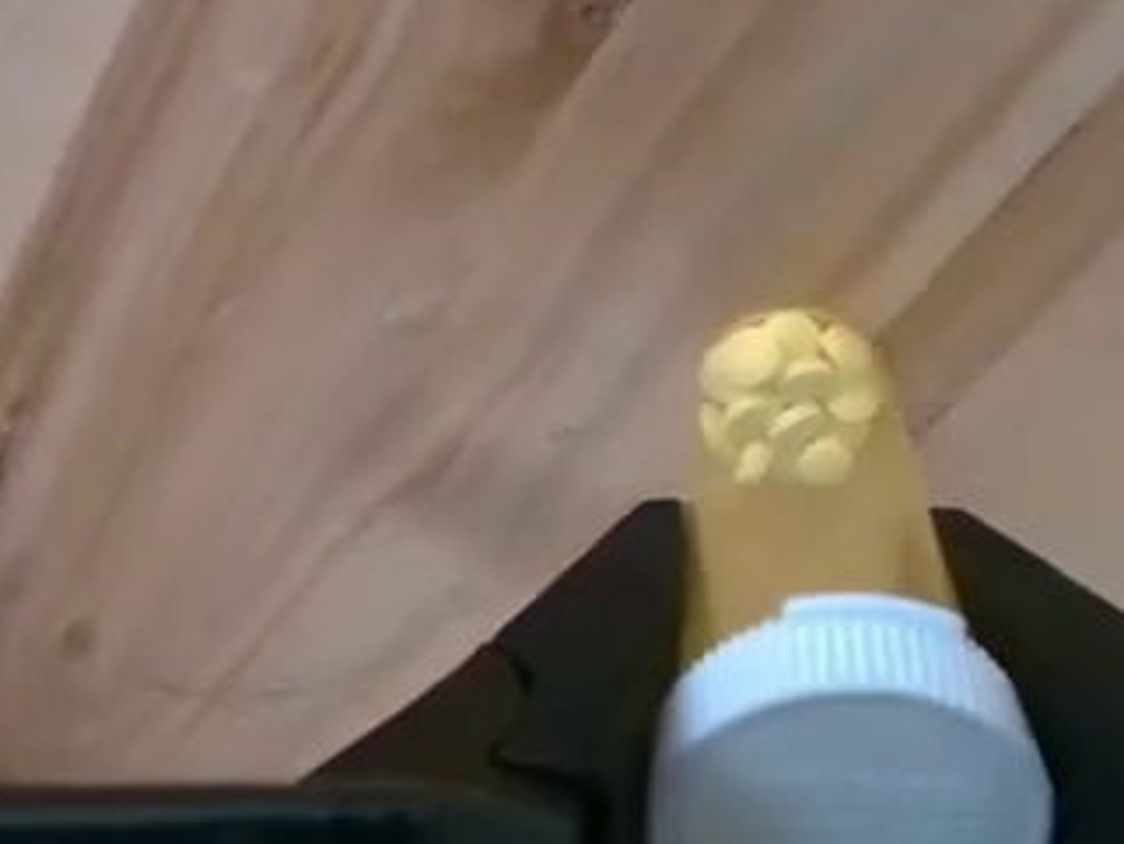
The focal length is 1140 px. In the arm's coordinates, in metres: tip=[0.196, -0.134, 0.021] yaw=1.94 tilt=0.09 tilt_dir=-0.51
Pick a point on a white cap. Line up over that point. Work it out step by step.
White cap: pixel (849, 779)
Spot straight below the gripper: (817, 568)
Error right in the picture ≈ 0.001 m
Error up in the picture ≈ 0.009 m, after correcting for the viewing angle (in raw pixels, the point is below the landing spot)
Picture right, in the arm's axes = (cos(yaw), sin(yaw)) = (cos(1.94), sin(1.94)) = (-0.361, 0.933)
Picture up, in the arm's axes = (-sin(yaw), cos(yaw)) = (-0.933, -0.361)
Move = error right · picture right + error up · picture up = 0.001 · (-0.361, 0.933) + 0.009 · (-0.933, -0.361) = (-0.009, -0.002) m
New position = tip + move = (0.196, -0.134) + (-0.009, -0.002) = (0.187, -0.136) m
Distance to move = √((-0.009)² + (-0.002)²) = 0.009 m
Already lined up (within 0.02 m)? 0.009 < 0.02, so yes
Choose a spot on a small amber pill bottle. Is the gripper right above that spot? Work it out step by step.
Small amber pill bottle: pixel (807, 488)
Spot straight below the gripper: (817, 568)
Error right in the picture ≈ -0.001 m
Error up in the picture ≈ 0.012 m
Picture right, in the arm's axes = (cos(yaw), sin(yaw)) = (cos(1.94), sin(1.94)) = (-0.361, 0.933)
Picture up, in the arm's axes = (-sin(yaw), cos(yaw)) = (-0.933, -0.361)
Move = error right · picture right + error up · picture up = -0.001 · (-0.361, 0.933) + 0.012 · (-0.933, -0.361) = (-0.011, -0.005) m
New position = tip + move = (0.196, -0.134) + (-0.011, -0.005) = (0.185, -0.139) m
Distance to move = √((-0.011)² + (-0.005)²) = 0.012 m
Lined up (within 0.02 m)? 0.012 < 0.02, so yes
